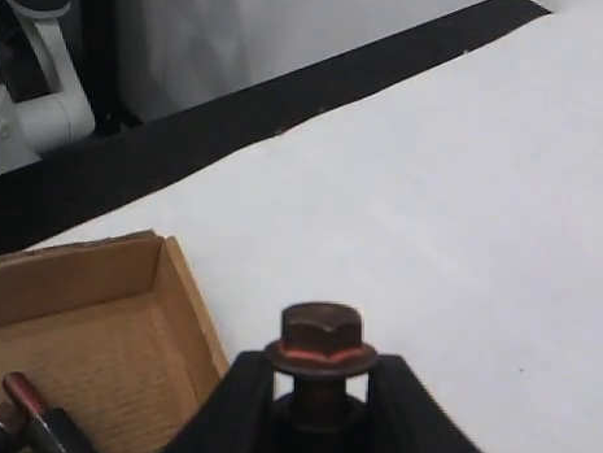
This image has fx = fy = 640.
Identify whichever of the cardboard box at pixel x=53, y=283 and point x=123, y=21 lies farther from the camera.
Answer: point x=123, y=21
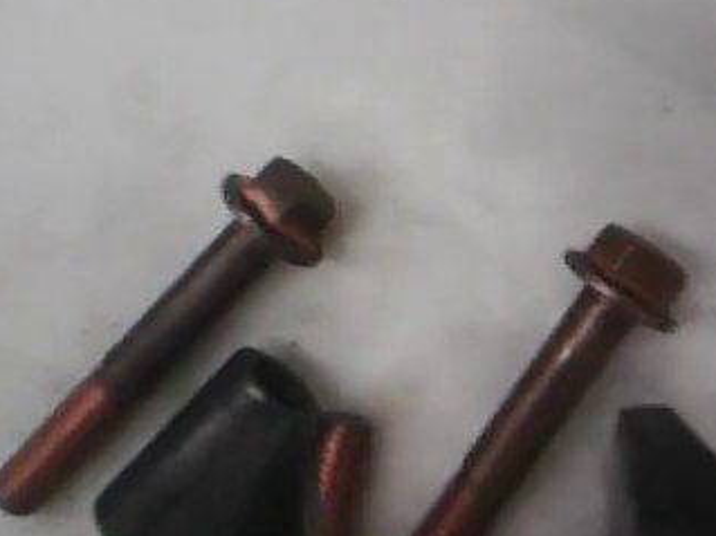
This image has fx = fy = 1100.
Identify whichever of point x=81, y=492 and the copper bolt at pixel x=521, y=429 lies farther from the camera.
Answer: point x=81, y=492
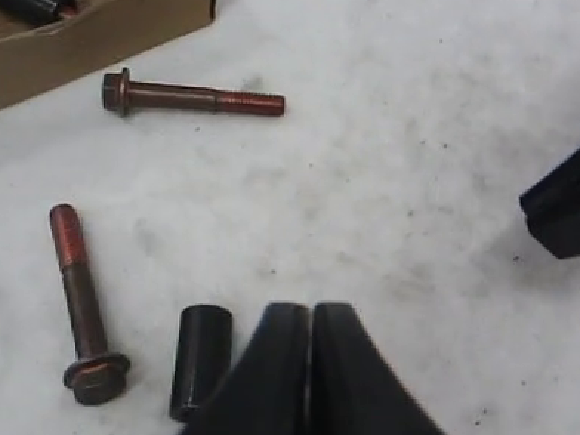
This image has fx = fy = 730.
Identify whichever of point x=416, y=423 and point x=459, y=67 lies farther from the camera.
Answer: point x=459, y=67
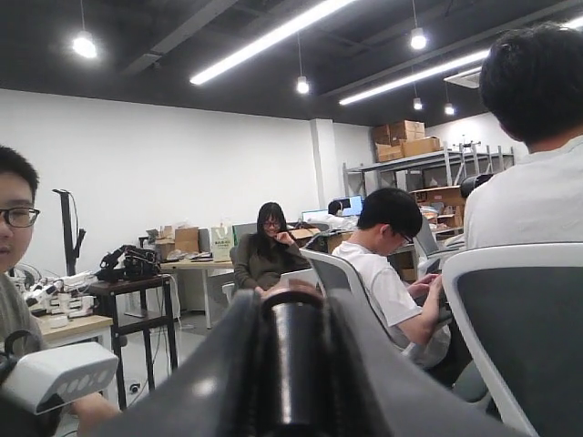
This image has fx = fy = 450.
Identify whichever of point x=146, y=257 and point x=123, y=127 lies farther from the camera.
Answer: point x=123, y=127
